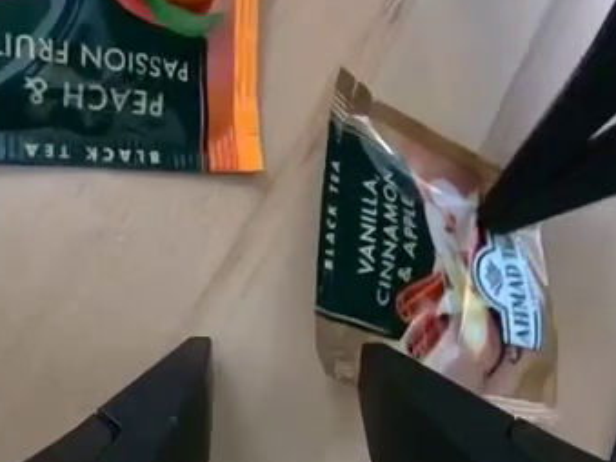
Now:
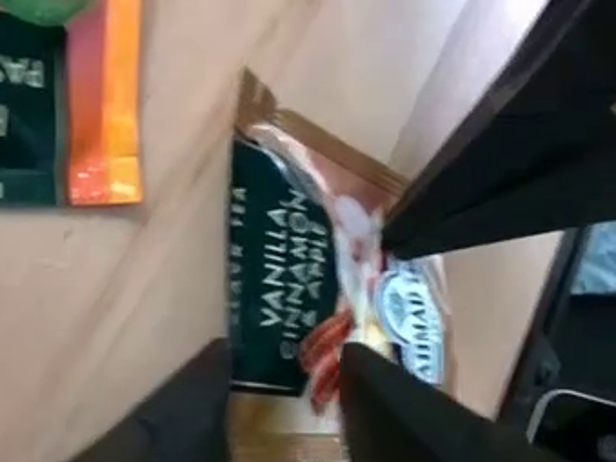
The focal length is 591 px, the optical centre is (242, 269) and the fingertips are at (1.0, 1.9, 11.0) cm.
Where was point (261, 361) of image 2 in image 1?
[357, 301]
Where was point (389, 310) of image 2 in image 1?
[485, 279]
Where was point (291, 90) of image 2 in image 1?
[383, 86]
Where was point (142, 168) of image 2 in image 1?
[263, 145]
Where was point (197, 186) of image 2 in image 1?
[307, 161]
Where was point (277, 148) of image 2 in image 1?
[373, 135]
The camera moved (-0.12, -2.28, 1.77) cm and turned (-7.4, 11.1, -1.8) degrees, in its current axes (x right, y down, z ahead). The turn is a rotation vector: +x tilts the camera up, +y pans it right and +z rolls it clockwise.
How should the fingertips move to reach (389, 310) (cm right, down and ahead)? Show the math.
Match in image 1: (485, 279)
Lens distortion: small
Without the rotation = (485, 279) rotated by (7.4, -11.1, 1.8) degrees = (361, 209)
Parallax in y = 209 - 310 = -101 px
Pixels from centre = 209 - 269 = -60 px
Depth = (focal length × move down - pixels from centre × move ahead) / parallax = (591 × (-2.28) - (-60) × 1.77) / (-101) = (-1347.48 - (-106.2)) / (-101) = -1241.28 / (-101) = 12.3 cm
Right of the camera = (x - centre x) × depth / focal length = (389 - 242) × 12.3 / 591 = 3.1 cm
Down from the camera = (y - centre y) × depth / focal length = (310 - 269) × 12.3 / 591 = 0.9 cm
Offset = (right, down, depth) - fingertips = (3.1, 0.9, 12.3) - (1.0, 1.9, 11.0) = (2.1, -1.0, 1.3) cm
Between the fingers? no
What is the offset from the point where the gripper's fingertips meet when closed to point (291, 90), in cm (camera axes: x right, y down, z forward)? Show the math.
Match in image 1: (383, 86)
Lens distortion: small
Without the rotation = (383, 86) rotated by (7.4, -11.1, 1.8) degrees = (277, 8)
Parallax in y = 8 - 90 = -82 px
Pixels from centre = 8 - 269 = -261 px
Depth = (focal length × move down - pixels from centre × move ahead) / parallax = (591 × (-2.28) - (-261) × 1.77) / (-82) = (-1347.48 - (-461.97)) / (-82) = -885.51 / (-82) = 10.8 cm
Right of the camera = (x - centre x) × depth / focal length = (291 - 242) × 10.8 / 591 = 0.9 cm
Down from the camera = (y - centre y) × depth / focal length = (90 - 269) × 10.8 / 591 = -3.3 cm
Offset = (right, down, depth) - fingertips = (0.9, -3.3, 10.8) - (1.0, 1.9, 11.0) = (-0.1, -5.2, -0.2) cm
Between the fingers? no
